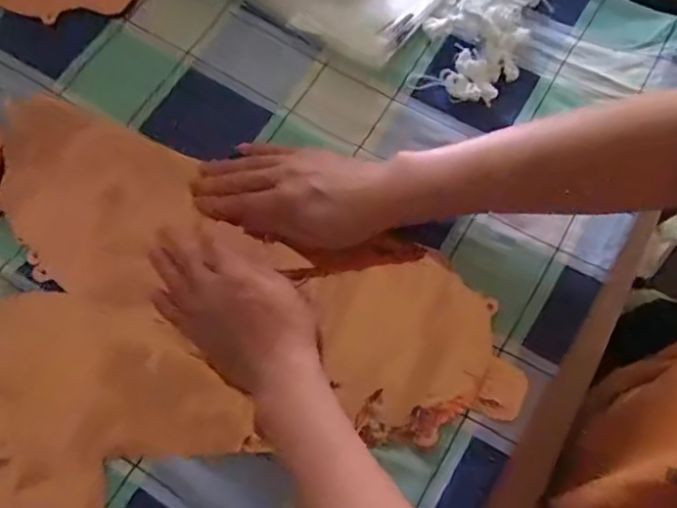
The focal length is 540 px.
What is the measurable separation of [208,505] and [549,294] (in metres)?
0.289

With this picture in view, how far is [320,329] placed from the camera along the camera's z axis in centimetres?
40.4

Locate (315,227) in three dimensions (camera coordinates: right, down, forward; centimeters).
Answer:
(-1.7, -2.0, 41.0)

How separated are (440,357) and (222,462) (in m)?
0.171

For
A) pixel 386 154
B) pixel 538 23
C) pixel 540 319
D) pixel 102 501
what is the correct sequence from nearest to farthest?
1. pixel 102 501
2. pixel 540 319
3. pixel 386 154
4. pixel 538 23

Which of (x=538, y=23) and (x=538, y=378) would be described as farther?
(x=538, y=23)

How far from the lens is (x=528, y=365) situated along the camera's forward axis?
0.390 metres

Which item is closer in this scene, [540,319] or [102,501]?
[102,501]

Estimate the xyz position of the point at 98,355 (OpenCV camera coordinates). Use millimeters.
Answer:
(-174, 74, 396)

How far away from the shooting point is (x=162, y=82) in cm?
48.2

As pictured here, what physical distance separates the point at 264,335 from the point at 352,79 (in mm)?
236

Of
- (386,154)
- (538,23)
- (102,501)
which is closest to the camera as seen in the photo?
(102,501)

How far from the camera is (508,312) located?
40.6 centimetres

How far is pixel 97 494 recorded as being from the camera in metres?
0.366

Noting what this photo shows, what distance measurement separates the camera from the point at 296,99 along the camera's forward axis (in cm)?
46.9

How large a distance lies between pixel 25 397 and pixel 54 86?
268mm

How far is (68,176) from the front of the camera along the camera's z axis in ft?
1.413

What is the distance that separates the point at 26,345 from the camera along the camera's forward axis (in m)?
0.395

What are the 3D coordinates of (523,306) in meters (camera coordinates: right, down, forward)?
(0.140, 0.040, 0.408)

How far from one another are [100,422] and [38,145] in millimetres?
222

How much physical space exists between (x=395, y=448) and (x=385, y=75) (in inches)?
11.98

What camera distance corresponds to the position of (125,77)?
0.486m
